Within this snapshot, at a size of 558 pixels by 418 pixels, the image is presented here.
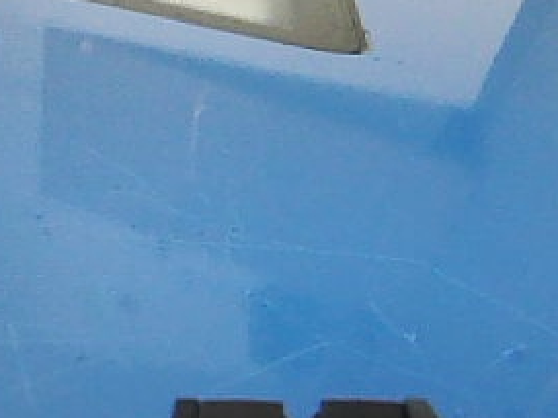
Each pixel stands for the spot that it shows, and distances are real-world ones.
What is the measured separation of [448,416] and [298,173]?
0.096 meters

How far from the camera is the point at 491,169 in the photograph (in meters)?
0.295

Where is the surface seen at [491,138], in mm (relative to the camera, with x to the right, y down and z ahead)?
(66, -22, 316)

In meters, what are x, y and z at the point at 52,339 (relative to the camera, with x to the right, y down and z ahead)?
(-0.041, 0.024, 0.185)

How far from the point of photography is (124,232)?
0.228 metres

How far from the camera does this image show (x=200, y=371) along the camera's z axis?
186mm

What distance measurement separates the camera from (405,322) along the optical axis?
21.9cm

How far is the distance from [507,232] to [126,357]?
117 millimetres

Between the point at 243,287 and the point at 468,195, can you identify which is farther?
the point at 468,195

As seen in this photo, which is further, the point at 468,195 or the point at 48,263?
the point at 468,195

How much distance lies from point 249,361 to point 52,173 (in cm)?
8.1

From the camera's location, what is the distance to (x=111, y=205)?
9.32 inches

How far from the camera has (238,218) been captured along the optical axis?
245 millimetres

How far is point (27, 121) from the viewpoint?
265mm

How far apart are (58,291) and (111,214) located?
0.126 ft

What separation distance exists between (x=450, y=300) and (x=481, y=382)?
0.096ft

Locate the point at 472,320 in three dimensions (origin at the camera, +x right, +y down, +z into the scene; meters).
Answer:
(0.043, 0.025, 0.225)

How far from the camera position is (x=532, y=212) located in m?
0.273

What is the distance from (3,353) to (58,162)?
8.0 cm

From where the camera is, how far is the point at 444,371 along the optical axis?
0.678 ft
